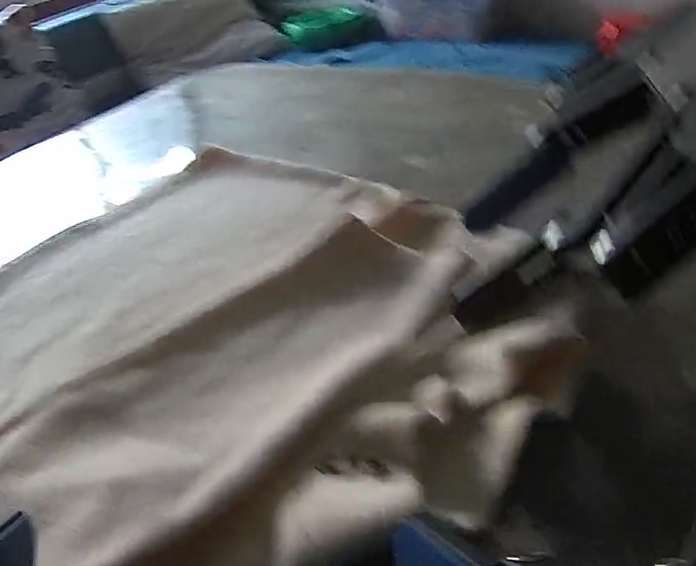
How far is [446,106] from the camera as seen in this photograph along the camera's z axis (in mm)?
569

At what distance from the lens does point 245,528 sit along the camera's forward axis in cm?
18.6

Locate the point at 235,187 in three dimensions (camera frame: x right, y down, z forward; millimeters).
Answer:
(-75, -66, 452)

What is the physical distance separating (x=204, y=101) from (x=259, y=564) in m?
0.61

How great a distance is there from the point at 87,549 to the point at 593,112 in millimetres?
242

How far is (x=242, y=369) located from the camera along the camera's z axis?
0.26 meters

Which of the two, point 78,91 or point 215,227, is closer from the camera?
point 215,227

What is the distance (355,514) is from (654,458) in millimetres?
111

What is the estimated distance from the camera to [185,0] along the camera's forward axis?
235.7 centimetres

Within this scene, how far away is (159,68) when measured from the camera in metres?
2.29

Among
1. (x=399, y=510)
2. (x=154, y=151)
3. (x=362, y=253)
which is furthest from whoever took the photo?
(x=154, y=151)

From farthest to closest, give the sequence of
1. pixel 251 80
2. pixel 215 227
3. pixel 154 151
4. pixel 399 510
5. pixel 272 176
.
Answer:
pixel 251 80 → pixel 154 151 → pixel 272 176 → pixel 215 227 → pixel 399 510

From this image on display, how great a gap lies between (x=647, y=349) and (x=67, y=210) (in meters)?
0.41

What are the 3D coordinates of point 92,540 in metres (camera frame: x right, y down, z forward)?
(-0.071, 0.073, 0.172)

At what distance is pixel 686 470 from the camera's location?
8.09 inches

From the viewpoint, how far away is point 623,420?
0.23m

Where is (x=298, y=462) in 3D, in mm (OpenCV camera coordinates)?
(-15, 56, 208)

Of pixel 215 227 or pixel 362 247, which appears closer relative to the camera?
pixel 362 247

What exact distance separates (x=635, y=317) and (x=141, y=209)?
321 mm

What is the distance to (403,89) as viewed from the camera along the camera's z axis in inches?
24.71

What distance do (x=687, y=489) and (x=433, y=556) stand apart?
0.13 meters

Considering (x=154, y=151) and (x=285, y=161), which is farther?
(x=154, y=151)

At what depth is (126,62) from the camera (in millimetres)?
2305
